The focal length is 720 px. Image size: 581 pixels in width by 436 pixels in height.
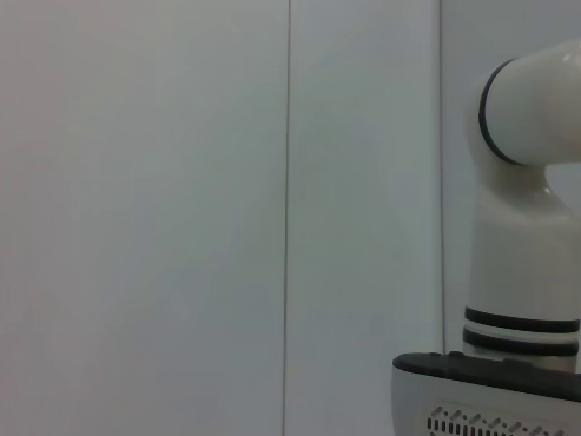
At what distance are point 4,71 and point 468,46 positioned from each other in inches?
30.14

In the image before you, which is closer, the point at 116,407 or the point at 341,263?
the point at 116,407

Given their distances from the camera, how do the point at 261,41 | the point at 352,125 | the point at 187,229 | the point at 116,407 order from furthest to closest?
the point at 352,125, the point at 261,41, the point at 187,229, the point at 116,407

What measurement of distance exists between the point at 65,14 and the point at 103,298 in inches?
8.57

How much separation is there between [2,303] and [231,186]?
0.852ft

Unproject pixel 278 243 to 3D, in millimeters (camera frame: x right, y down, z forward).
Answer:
(-12, 26, 743)

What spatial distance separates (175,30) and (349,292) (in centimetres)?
36.9

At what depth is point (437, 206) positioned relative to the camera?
1.07 m

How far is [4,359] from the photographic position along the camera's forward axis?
48.3cm

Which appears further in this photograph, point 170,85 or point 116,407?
point 170,85

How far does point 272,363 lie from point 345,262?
18.2cm

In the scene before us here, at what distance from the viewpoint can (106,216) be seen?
56.4 cm

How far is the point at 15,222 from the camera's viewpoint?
50.0 centimetres

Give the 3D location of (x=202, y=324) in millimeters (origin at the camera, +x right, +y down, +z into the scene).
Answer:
(-79, 95, 640)

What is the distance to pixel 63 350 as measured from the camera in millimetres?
520

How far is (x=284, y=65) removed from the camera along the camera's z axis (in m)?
0.78

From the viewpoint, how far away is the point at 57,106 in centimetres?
53.7

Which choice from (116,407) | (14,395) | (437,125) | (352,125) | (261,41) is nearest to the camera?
(14,395)

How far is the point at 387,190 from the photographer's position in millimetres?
947

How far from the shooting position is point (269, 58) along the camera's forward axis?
759 mm

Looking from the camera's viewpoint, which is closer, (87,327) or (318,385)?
(87,327)

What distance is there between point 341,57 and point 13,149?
477mm

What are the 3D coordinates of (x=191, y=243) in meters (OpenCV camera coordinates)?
(-0.088, 0.023, 0.638)
